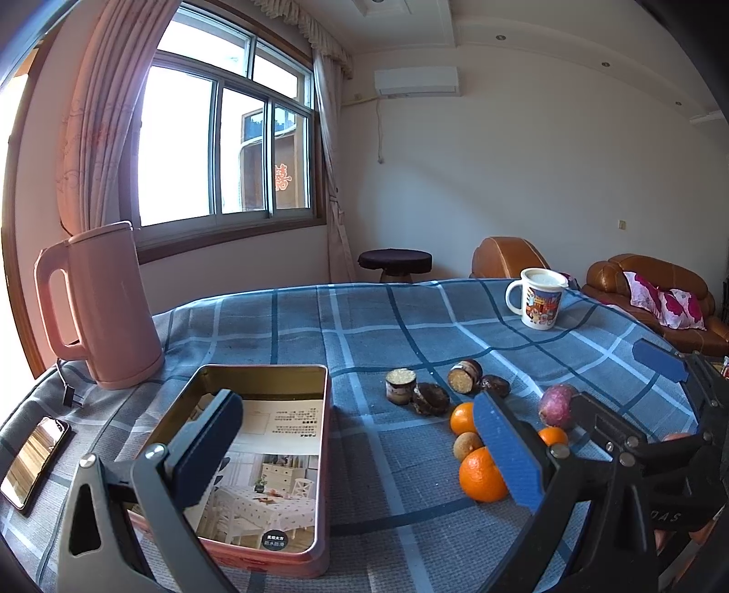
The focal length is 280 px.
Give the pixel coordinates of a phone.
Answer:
(34, 461)

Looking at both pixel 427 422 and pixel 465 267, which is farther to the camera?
pixel 465 267

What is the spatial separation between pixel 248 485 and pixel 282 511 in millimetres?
39

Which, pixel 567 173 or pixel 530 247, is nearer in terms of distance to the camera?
pixel 530 247

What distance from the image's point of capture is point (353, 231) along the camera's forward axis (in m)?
2.688

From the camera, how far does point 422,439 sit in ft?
0.782

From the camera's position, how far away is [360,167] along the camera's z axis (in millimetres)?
2440

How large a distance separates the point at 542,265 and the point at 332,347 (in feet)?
4.305

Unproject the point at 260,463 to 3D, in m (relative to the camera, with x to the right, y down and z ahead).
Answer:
(-0.084, 0.132, 0.208)

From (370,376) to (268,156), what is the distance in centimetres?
185.6

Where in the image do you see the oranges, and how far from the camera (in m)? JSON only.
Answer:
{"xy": [483, 475], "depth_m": 0.158}

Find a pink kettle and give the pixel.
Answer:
(100,306)

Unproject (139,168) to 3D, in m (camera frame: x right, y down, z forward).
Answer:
(-0.963, -0.638, 0.831)

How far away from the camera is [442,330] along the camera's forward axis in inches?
17.73

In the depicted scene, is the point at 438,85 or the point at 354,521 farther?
the point at 438,85

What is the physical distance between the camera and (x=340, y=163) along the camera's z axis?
2470 millimetres

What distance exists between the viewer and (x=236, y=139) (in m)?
1.388

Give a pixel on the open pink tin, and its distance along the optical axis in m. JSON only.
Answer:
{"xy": [255, 379], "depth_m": 0.286}

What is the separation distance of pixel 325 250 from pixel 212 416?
2481 millimetres

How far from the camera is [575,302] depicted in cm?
45.0

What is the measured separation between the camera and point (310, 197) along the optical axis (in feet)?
7.383
